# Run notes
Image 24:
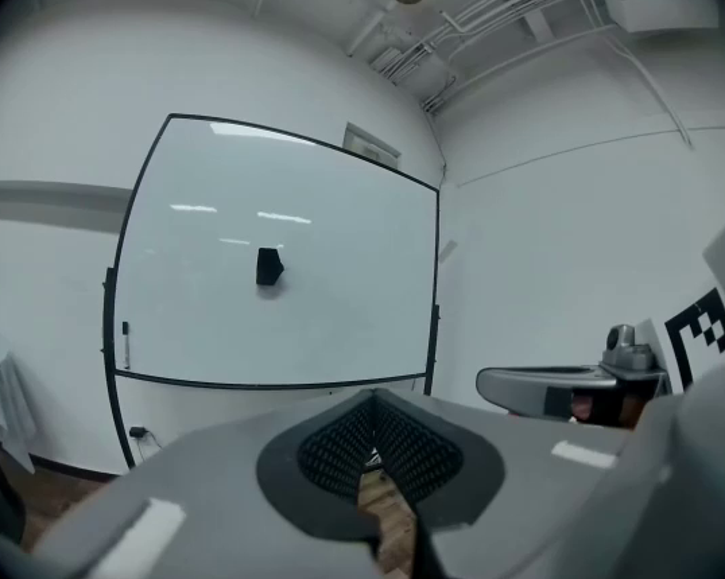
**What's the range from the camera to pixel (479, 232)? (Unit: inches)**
51.4

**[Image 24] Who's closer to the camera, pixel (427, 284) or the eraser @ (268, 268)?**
eraser @ (268, 268)

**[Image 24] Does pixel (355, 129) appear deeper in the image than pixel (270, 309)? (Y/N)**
Y

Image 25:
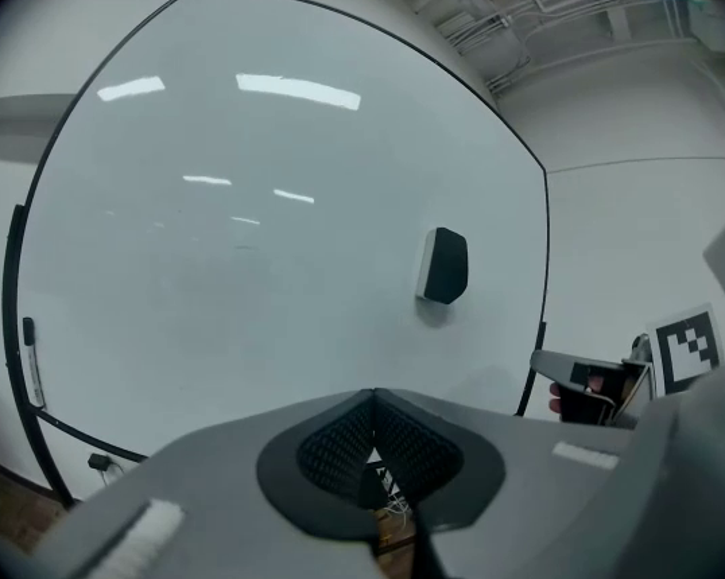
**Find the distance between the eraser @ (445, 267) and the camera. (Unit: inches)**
11.7

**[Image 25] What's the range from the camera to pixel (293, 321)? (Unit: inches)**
9.4

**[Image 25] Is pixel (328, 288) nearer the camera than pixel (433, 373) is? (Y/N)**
Y

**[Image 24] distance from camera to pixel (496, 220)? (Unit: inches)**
47.3

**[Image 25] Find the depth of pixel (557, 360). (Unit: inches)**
5.3

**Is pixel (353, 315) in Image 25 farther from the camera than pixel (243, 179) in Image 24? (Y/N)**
N

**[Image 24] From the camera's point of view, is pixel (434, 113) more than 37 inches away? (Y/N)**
Y

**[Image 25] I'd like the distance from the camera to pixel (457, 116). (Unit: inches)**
13.4

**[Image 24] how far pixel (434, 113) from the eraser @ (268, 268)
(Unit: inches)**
88.0

